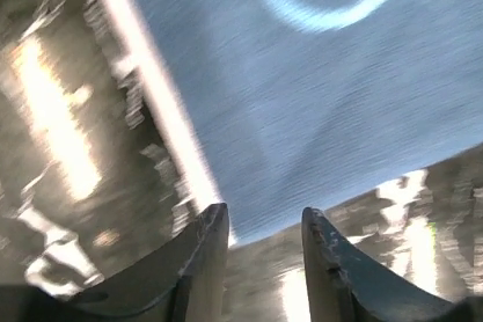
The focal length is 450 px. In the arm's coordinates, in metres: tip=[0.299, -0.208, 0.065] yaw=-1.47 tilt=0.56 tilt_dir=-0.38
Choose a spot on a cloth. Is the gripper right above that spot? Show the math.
Cloth: at (329, 79)
Where the gripper would land: (233, 164)
Error right in the image ≈ 0.040 m
Error up in the image ≈ 0.036 m
Image right, in the arm's axes = (cos(yaw), sin(yaw)) = (cos(-1.47), sin(-1.47)) = (0.101, -0.995)
Image up, in the arm's axes = (-sin(yaw), cos(yaw)) = (0.995, 0.101)
Move = error right · image right + error up · image up = 0.040 · (0.101, -0.995) + 0.036 · (0.995, 0.101) = (0.040, -0.036) m
Goal = tip + move = (0.299, -0.208) + (0.040, -0.036) = (0.339, -0.244) m
Length of the move = √(0.040² + (-0.036)²) = 0.054 m
Lined up (within 0.02 m)? 0.054 ≥ 0.02, so no
